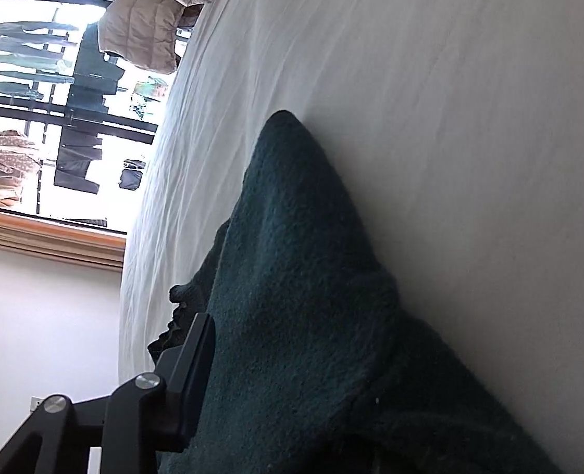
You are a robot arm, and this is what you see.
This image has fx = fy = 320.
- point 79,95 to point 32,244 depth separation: 55 cm
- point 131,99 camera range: 287 cm
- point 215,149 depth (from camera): 33 cm
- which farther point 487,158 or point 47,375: point 47,375
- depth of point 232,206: 25 cm
